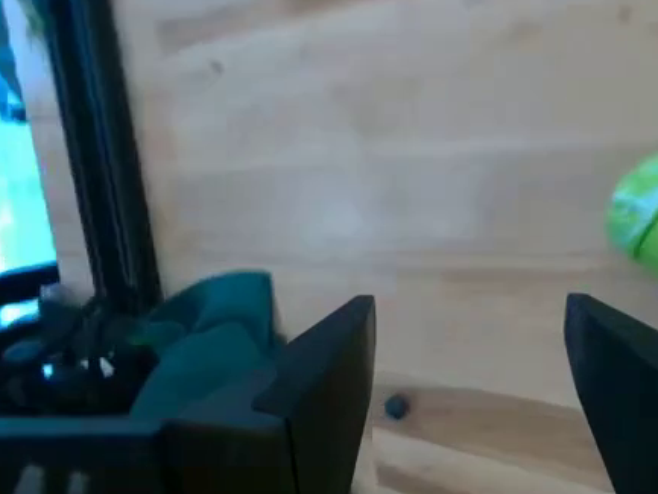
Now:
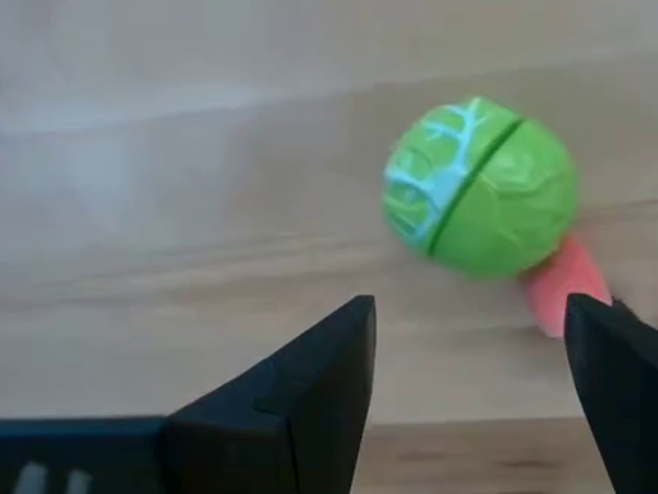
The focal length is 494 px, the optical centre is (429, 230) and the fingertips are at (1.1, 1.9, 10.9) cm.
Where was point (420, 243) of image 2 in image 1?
[629, 245]
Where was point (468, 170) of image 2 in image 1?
out of view
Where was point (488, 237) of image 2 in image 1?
out of view
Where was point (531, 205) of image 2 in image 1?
out of view
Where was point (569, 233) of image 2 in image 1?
out of view
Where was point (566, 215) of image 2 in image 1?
out of view
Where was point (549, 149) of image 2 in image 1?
out of view
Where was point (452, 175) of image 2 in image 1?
out of view
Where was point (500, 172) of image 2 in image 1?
out of view
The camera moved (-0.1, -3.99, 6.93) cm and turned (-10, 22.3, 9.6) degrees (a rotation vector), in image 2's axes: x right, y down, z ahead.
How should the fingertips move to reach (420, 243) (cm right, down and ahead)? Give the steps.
Match in image 1: (629, 245)
Lens distortion: small
Corrected for the turn = (629, 245) rotated by (10, -22.3, -9.6) degrees = (421, 144)
Shift in y = 144 - 243 = -99 px
Pixels from centre = 144 - 230 = -86 px
Depth = (focal length · move down - pixels from centre · move ahead) / shift = (494 · (-3.99) - (-86) · 6.93) / (-99) = (-1971.06 - (-595.98)) / (-99) = -1375.08 / (-99) = 13.9 cm
Right of the camera = (x - centre x) · depth / focal length = (420 - 429) · 13.9 / 494 = -0.3 cm
Down from the camera = (y - centre y) · depth / focal length = (243 - 230) · 13.9 / 494 = 0.4 cm
From the fingertips = (right, down, depth) - fingertips = (-0.3, 0.4, 13.9) - (1.1, 1.9, 10.9) = (-1.4, -1.5, 3.0) cm
Would closing now pinch that exact spot? no
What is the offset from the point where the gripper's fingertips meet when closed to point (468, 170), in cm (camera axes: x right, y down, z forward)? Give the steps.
Match in image 1: out of view, so can't triangulate
Estimated depth ≈ 12.7 cm
Right of the camera = (x - centre x) · depth / focal length = (468 - 429) · 12.7 / 494 = 1.0 cm
Down from the camera = (y - centre y) · depth / focal length = (170 - 230) · 12.7 / 494 = -1.5 cm
From the fingertips = (right, down, depth) - fingertips = (1.0, -1.5, 12.7) - (1.1, 1.9, 10.9) = (-0.1, -3.4, 1.8) cm
Would closing now pinch that exact spot? no
